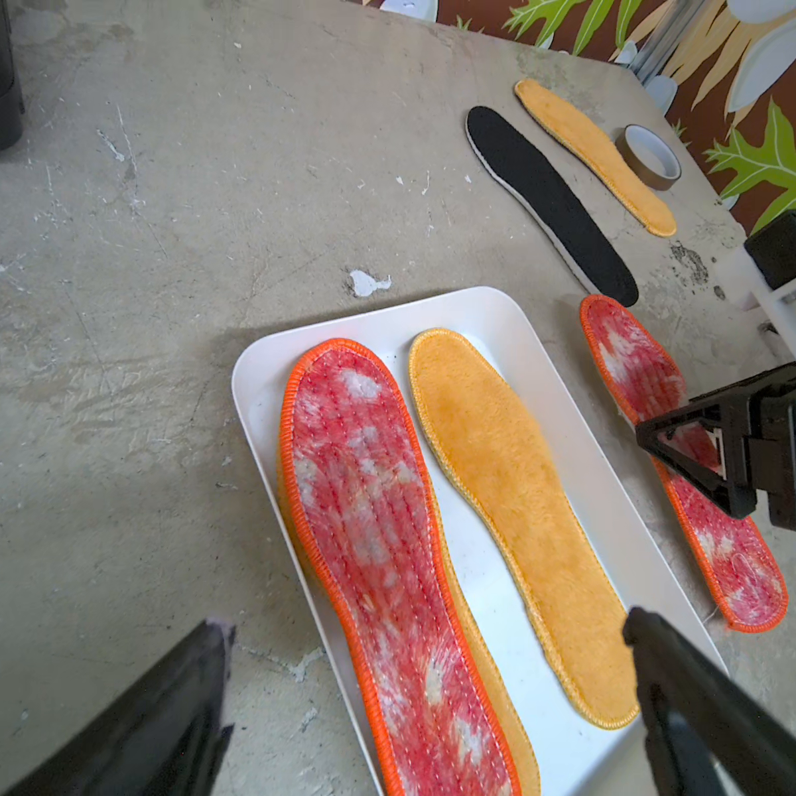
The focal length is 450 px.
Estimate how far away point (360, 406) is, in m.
0.24
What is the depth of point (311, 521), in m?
0.21
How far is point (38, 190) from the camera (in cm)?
24.8
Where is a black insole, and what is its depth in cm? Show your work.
Pixel: (511, 156)
Edges: (470, 109), (634, 303)
Size in pixels = sqrt((634 - 470)**2 + (303 - 109)**2) = 254 px
Actual size ~ 23.9 cm
Depth = focal length * actual size / size in pixels = 450 * 23.9 / 254 = 42.3 cm
